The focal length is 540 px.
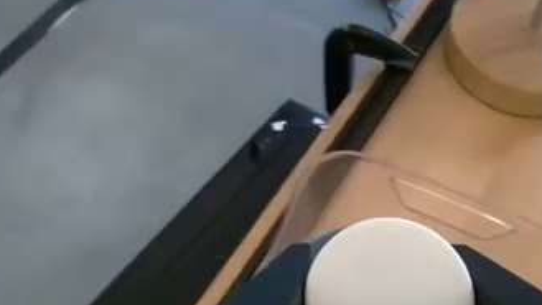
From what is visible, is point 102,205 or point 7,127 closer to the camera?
point 102,205

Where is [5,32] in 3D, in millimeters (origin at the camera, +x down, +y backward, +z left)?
(-370, -1749, 814)

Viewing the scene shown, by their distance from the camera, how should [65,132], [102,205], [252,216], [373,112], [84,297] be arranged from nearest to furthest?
[373,112], [252,216], [84,297], [102,205], [65,132]

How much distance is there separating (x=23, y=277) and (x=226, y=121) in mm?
634

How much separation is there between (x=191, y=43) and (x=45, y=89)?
440 millimetres

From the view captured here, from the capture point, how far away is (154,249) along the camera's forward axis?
0.782 metres

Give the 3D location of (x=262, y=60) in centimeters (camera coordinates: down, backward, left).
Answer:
(-27.5, -161.8, 2.0)

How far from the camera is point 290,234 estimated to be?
15.19 inches

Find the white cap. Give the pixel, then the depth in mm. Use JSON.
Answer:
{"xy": [389, 297], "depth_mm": 82}

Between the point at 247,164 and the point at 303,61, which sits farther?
the point at 303,61

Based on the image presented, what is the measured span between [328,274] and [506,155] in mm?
375

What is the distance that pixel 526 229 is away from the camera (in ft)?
1.243

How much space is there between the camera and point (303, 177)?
400 mm

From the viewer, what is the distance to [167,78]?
1608mm

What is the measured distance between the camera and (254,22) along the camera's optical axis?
1.703 meters

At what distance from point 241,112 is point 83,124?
43.8 centimetres

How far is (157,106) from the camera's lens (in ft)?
5.101

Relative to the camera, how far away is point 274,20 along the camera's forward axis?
170.2cm
